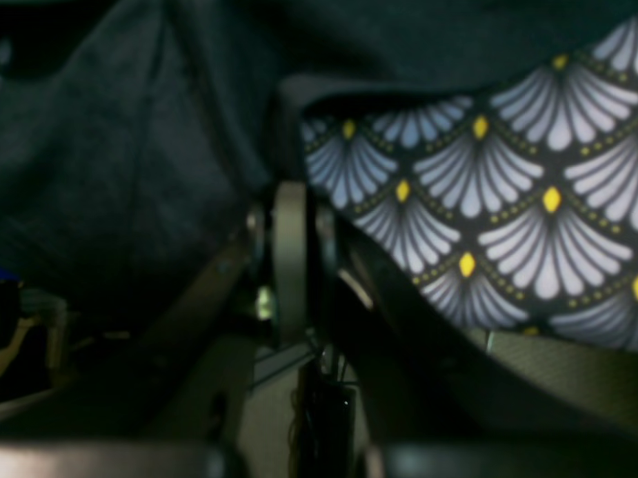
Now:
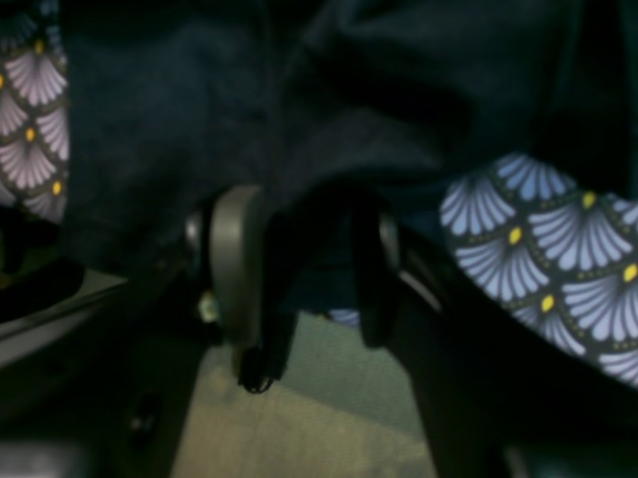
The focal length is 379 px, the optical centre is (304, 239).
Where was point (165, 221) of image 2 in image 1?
[100, 215]
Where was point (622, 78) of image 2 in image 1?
out of view
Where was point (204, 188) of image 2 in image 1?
[133, 169]
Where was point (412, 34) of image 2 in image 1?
out of view
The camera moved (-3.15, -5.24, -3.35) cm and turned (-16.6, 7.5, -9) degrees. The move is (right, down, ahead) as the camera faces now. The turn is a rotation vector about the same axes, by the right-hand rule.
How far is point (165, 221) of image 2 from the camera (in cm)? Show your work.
Match in image 1: (100, 215)
Lens distortion: small
Corrected for the turn = (100, 215) rotated by (16.6, -7.5, 9) degrees = (27, 49)
Parallax in y = 49 - 221 = -172 px
Pixels from centre = 49 - 239 = -190 px
Depth = (focal length · move down - pixels from centre · move ahead) / parallax = (379 · (-5.24) - (-190) · (-3.35)) / (-172) = (-1985.96 - 636.5) / (-172) = -2622.46 / (-172) = 15.2 cm
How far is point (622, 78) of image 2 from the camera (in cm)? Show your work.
Match in image 1: out of view, so can't triangulate
Estimated depth ≈ 11.1 cm
